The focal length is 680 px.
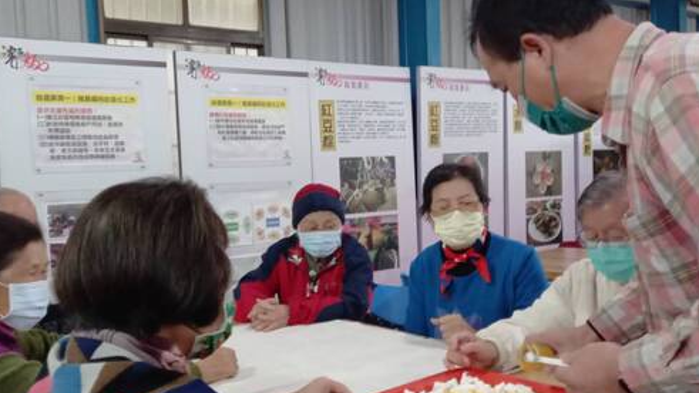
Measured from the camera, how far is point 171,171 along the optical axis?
3469 mm

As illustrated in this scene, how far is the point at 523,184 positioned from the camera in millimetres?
5305

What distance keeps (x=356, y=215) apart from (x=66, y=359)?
11.2 feet

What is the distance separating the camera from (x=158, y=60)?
11.1 ft

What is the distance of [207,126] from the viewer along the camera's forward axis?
356 centimetres

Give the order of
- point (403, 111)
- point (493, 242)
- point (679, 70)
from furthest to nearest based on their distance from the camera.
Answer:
point (403, 111) → point (493, 242) → point (679, 70)

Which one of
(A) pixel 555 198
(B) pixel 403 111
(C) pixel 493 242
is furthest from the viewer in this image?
(A) pixel 555 198

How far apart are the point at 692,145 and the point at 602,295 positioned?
1.33 m

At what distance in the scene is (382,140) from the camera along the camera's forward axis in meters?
4.43

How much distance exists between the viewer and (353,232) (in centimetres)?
430

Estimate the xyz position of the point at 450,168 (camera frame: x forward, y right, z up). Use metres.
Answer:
(2.53, 0.37, 0.10)

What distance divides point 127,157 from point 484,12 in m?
2.54

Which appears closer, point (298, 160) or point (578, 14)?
point (578, 14)

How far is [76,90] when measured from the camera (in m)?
3.11

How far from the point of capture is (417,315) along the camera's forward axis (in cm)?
265

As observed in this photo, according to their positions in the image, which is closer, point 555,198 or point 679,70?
point 679,70

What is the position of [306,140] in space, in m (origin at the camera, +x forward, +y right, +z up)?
(4.02, -0.25, 0.33)

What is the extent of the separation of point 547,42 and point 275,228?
2.94m

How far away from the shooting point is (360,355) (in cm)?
198

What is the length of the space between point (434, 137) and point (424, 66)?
24.1 inches

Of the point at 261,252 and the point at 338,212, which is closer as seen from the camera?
the point at 338,212

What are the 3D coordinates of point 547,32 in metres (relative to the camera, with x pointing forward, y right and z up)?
(1.05, 0.29, 0.25)

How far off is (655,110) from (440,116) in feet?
12.6
